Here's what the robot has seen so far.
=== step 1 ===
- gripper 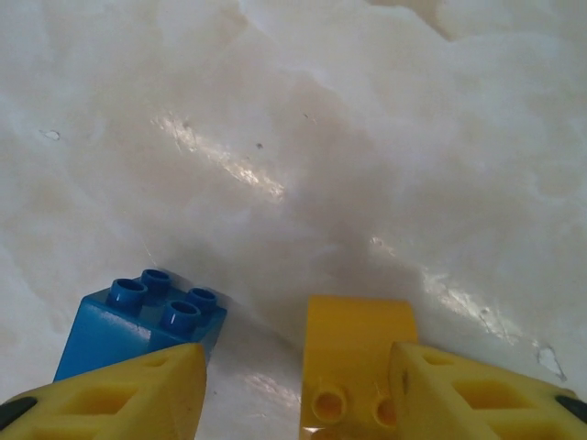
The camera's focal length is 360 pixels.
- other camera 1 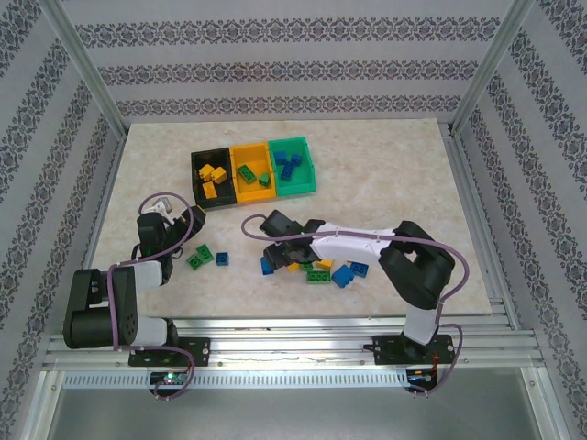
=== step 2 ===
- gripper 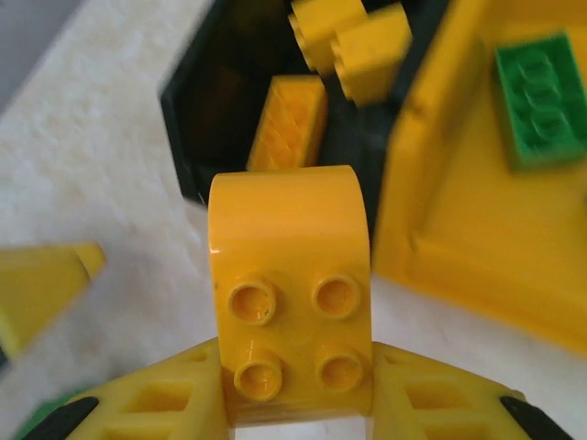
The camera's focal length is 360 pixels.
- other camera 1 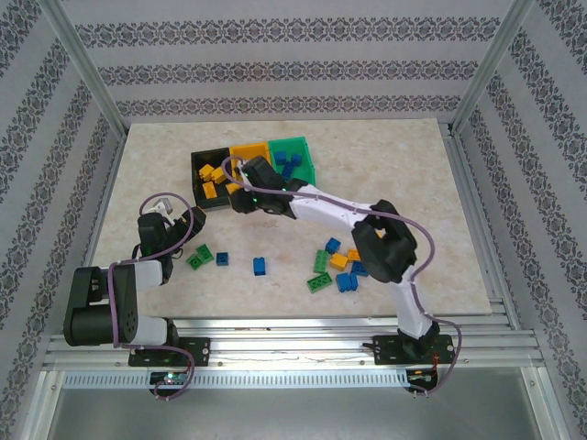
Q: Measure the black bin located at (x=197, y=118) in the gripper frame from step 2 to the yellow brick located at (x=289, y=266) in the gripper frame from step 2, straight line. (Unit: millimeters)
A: 143
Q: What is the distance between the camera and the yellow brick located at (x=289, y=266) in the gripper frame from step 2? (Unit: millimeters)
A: 76
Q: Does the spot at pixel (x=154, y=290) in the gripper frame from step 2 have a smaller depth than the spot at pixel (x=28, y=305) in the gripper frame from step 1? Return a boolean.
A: False
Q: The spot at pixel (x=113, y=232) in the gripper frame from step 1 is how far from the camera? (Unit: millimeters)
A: 122
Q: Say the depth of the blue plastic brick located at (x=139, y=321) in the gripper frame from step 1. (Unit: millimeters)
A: 95
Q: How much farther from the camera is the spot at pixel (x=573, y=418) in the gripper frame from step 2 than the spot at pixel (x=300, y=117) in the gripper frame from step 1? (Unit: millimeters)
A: 35
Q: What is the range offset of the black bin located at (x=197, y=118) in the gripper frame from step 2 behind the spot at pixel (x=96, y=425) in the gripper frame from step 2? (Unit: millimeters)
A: 136
